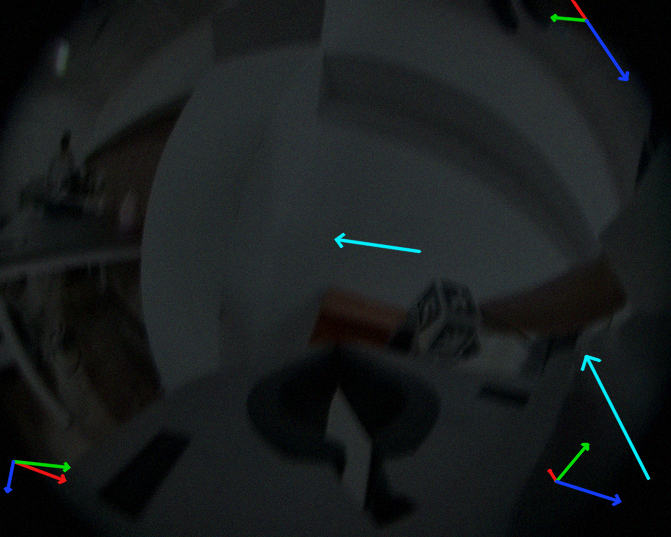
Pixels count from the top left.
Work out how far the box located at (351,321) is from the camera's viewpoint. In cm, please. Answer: It's roughly 35.7 centimetres from the lens.
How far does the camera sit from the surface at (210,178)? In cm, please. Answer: Depth: 24.7 centimetres.
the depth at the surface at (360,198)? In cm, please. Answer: Its depth is about 44.3 centimetres.
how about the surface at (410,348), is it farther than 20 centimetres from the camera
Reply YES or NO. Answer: YES.
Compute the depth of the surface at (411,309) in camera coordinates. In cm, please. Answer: It's about 24.7 centimetres away.
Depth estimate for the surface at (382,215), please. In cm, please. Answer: About 44.5 centimetres from the camera.
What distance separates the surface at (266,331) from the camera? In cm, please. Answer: That's 52.5 centimetres.
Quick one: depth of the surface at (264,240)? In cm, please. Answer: Maybe 41.0 centimetres.
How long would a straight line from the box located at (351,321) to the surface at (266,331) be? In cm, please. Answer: I get 35.0 centimetres.
